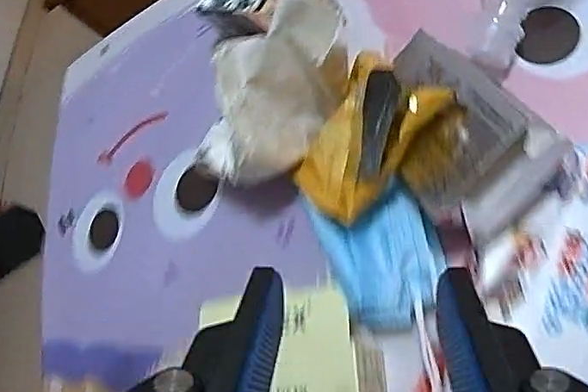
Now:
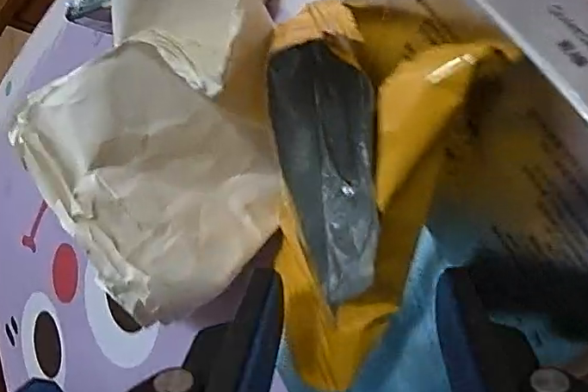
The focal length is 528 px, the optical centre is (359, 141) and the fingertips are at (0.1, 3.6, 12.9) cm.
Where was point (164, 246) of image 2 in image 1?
[266, 134]
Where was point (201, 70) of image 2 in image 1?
[312, 57]
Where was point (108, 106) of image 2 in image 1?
[262, 59]
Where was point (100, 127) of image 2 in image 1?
[256, 67]
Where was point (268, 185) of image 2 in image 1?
[318, 125]
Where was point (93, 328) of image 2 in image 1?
[156, 215]
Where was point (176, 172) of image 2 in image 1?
[280, 103]
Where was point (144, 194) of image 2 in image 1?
[264, 108]
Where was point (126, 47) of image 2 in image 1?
[276, 36]
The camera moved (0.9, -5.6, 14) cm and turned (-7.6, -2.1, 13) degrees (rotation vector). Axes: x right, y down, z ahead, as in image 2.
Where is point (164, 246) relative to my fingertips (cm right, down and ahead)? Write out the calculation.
Match in image 1: (266, 134)
Lens distortion: significant, but it mostly cancels in the depth
With the camera's turn undone = (266, 134) rotated by (7.6, 2.1, -13) degrees = (278, 83)
Shift in y = 83 - 246 = -163 px
Pixels from centre = 83 - 141 = -58 px
Depth = (focal length * move down - pixels from centre * move ahead) / shift = (528 * (-5.6) - (-58) * 14) / (-163) = (-2956.8 - (-812)) / (-163) = -2144.8 / (-163) = 13.2 cm
Right of the camera ~ -5.2 cm
Down from the camera ~ 2.8 cm
Offset = (right, down, depth) - fingertips = (-5.2, 2.8, 13.2) - (0.1, 3.6, 12.9) = (-5.3, -0.8, 0.3) cm
Is that point where the fingertips would close? no
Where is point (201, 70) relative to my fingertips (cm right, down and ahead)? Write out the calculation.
Match in image 1: (312, 57)
Lens distortion: small
With the camera's turn undone = (312, 57) rotated by (7.6, 2.1, -13) degrees = (304, -5)
Shift in x = 304 - 201 = 103 px
Pixels from centre = 304 - 359 = -55 px
Depth = (focal length * move right - pixels from centre * move ahead) / shift = (528 * 0.9 - (-55) * 14) / 103 = (475.2 - (-770)) / 103 = 1245.2 / 103 = 12.1 cm
Right of the camera = (x - centre x) * depth / focal length = (201 - 359) * 12.1 / 528 = -3.6 cm
Down from the camera = (y - centre y) * depth / focal length = (70 - 141) * 12.1 / 528 = -1.6 cm
Offset = (right, down, depth) - fingertips = (-3.6, -1.6, 12.1) - (0.1, 3.6, 12.9) = (-3.7, -5.2, -0.8) cm
Is that point where the fingertips would close? no
